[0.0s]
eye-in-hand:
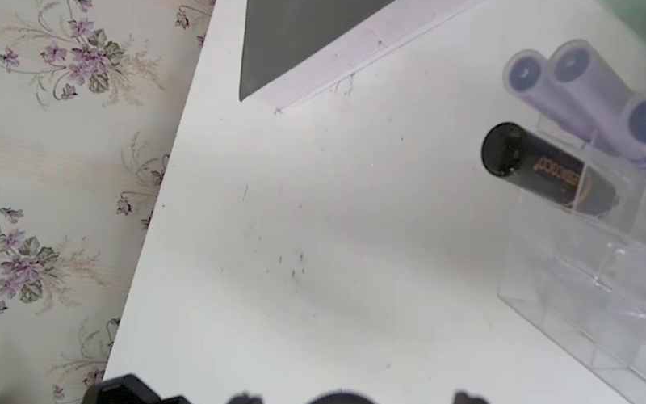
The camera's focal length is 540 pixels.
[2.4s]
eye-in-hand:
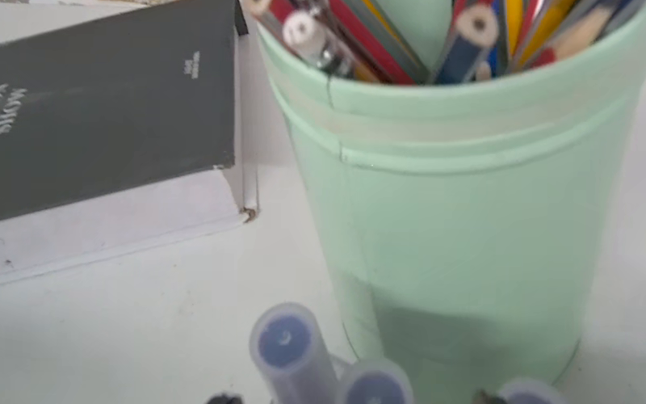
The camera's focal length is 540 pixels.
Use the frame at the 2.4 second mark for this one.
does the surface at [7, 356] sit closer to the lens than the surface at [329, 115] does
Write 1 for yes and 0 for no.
0
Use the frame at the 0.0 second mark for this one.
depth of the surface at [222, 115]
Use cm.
56.7
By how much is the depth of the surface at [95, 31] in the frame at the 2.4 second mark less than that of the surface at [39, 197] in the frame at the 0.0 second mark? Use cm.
25.7
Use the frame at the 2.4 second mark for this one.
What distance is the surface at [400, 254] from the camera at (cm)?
14.3
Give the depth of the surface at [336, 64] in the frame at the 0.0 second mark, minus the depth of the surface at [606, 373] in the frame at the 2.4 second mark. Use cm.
19.3
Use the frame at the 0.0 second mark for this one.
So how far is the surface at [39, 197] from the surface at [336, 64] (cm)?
39.6
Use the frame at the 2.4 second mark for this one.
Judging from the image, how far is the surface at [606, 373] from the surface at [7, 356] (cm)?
26.1
